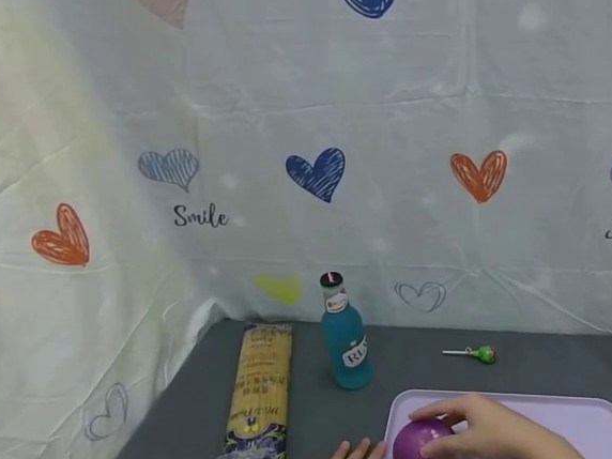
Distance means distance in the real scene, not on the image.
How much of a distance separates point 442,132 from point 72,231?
44.8 cm

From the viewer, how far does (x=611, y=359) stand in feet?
2.154

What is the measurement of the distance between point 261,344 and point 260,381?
2.96 inches

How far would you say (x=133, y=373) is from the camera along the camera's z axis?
760 mm

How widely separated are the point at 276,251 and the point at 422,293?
0.766ft

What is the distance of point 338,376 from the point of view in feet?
2.358

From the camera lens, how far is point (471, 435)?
500mm

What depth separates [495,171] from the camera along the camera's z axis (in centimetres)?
60.3

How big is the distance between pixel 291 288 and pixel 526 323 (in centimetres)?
38.1

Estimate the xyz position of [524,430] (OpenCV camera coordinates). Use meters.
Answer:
(0.215, 0.226, 0.468)

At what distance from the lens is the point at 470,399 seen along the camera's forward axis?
533mm

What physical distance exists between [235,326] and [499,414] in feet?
1.736

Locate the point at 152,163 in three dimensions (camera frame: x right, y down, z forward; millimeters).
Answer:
(-198, -98, 762)

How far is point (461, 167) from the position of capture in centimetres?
61.0

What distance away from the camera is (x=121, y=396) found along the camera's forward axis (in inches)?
29.18

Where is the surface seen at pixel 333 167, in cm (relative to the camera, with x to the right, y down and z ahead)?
(3.7, -9.0, 67.3)

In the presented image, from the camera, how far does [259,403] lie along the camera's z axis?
70.8cm
